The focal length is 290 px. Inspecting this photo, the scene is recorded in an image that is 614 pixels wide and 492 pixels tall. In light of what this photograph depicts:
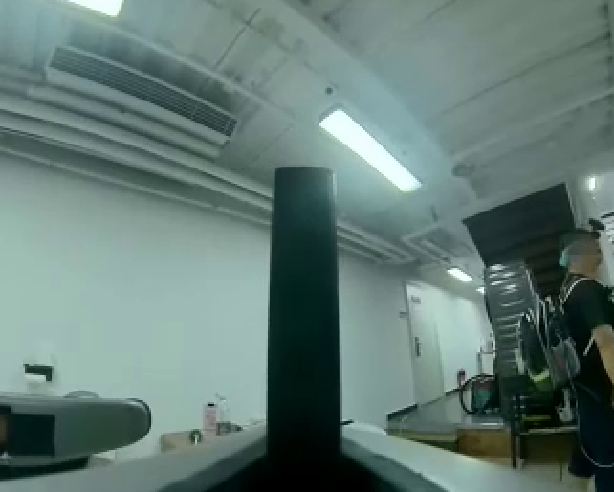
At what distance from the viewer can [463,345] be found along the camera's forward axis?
5.748 m

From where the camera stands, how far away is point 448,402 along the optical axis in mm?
3888

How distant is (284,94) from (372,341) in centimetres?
289.5

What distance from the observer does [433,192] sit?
3.090m

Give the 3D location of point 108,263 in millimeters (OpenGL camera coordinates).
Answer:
(-1365, -86, -1755)

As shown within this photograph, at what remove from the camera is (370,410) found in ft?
9.880

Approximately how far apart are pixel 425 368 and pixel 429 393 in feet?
1.404

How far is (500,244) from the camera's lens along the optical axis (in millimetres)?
3374

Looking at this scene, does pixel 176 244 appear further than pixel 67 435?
Yes

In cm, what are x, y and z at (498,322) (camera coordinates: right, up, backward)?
(204.9, -76.6, -268.1)

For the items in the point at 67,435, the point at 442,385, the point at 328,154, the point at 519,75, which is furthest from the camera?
the point at 442,385

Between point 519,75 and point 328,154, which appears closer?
point 519,75

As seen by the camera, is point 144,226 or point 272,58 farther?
point 144,226

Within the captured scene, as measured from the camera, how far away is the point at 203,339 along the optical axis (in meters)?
2.029

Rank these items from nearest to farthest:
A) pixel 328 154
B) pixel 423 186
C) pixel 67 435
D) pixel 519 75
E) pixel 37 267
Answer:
pixel 67 435, pixel 37 267, pixel 519 75, pixel 328 154, pixel 423 186

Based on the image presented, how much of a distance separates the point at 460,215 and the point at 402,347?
2057mm

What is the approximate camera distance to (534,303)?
8.154 ft

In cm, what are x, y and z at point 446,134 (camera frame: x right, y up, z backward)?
(117.8, 96.7, -229.9)

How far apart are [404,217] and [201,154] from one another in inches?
100.49

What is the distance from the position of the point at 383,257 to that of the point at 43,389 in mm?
3934

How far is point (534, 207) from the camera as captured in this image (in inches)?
119.30

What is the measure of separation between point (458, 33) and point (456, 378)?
5695 millimetres

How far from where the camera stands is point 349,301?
3.388 m
